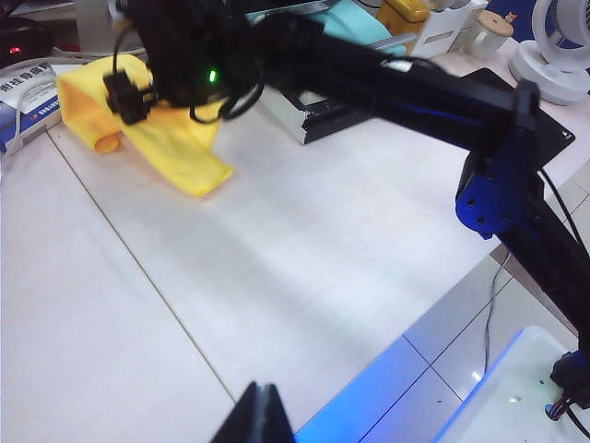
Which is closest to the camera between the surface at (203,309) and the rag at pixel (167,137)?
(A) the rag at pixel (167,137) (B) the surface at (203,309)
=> (B)
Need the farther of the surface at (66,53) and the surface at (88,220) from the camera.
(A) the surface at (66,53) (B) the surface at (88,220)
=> (A)
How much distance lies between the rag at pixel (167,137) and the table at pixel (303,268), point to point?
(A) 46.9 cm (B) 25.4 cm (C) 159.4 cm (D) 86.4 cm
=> (B)
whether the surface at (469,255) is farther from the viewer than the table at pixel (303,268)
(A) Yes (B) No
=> (A)
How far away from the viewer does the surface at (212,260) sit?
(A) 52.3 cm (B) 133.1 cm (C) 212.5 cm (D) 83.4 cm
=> (A)
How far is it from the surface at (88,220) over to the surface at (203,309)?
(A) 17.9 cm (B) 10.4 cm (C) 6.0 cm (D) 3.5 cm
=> (A)
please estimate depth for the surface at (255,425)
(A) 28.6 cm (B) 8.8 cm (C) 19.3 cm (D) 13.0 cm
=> (B)
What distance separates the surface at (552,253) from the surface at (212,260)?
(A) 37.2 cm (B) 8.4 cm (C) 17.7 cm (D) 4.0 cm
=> (A)
